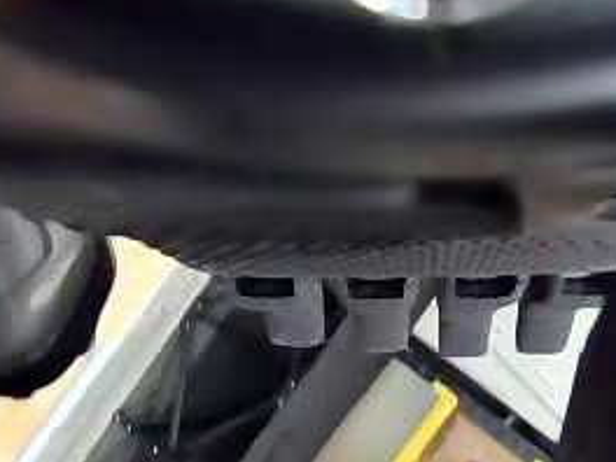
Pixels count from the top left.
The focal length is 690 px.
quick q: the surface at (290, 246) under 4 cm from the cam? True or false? False.
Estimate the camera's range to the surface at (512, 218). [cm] 6.7
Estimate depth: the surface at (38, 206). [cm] 6.8
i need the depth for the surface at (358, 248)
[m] 0.080
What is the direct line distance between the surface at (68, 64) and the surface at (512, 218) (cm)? 3.8
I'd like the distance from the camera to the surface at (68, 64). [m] 0.052
